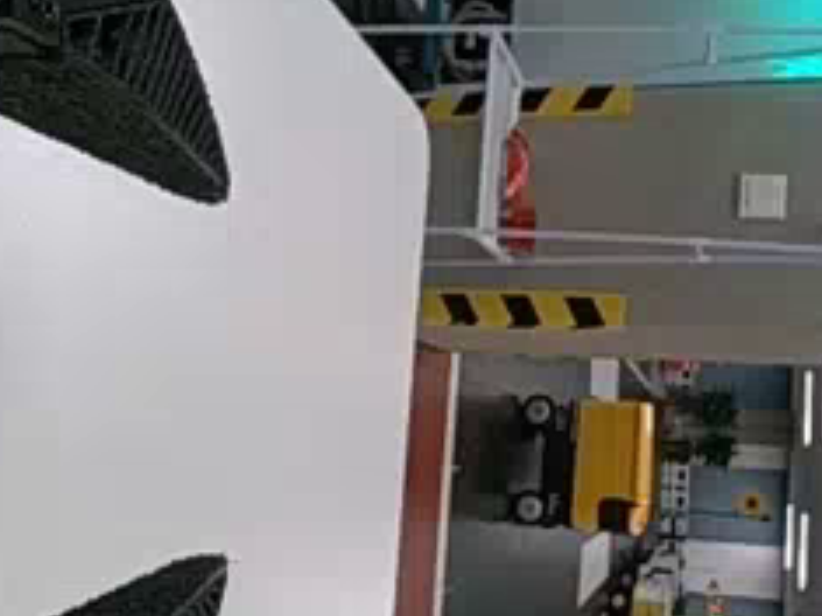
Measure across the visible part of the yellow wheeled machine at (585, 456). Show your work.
Actual span ≈ 69.3 cm
Edge pixels: (580, 526), (590, 400)
Apparent span = √((590 - 580)² + (526 - 400)²) = 126 px
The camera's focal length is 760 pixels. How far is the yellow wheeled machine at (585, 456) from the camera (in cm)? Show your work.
Distance = focal length × actual span / apparent span = 760 × 69.3 / 126 = 418.0 cm
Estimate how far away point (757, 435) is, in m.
13.954
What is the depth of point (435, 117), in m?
2.333
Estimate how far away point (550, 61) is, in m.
2.375
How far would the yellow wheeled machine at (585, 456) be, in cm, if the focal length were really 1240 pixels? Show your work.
Distance = focal length × actual span / apparent span = 1240 × 69.3 / 126 = 682.0 cm
